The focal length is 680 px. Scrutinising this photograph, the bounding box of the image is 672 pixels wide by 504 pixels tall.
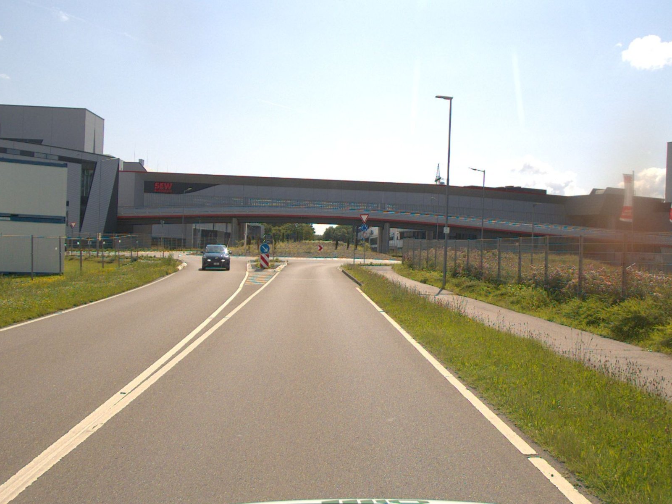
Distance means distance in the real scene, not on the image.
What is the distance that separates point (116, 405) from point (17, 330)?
642 centimetres

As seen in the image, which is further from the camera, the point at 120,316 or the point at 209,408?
the point at 120,316

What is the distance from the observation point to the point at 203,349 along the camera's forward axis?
392 inches

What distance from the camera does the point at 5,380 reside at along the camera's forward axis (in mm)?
7526

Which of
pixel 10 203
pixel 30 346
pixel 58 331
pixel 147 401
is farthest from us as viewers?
pixel 10 203

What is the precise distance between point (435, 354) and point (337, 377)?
227cm

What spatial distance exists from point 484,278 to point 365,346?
54.1 feet

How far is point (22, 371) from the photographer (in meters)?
8.03

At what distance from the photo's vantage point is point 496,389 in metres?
7.16

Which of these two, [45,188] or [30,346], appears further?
[45,188]

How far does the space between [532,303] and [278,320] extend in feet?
26.3

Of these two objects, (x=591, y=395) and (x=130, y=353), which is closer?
(x=591, y=395)

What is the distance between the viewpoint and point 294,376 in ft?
25.8

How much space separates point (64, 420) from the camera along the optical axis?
585 centimetres

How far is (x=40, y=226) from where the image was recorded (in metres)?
35.0

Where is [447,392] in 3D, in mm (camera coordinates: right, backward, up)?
(1180, -7140, -1415)

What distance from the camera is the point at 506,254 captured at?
2413cm

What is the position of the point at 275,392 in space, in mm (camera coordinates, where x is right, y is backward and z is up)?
(-624, -7022, -1388)

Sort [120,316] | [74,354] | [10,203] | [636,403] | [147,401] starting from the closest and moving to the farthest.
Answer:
[636,403], [147,401], [74,354], [120,316], [10,203]

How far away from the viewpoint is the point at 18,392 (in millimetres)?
7032

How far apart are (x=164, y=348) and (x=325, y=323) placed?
13.7 feet

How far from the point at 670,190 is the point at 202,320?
9544mm

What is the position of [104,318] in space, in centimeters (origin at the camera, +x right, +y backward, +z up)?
(-473, -1390, -131)
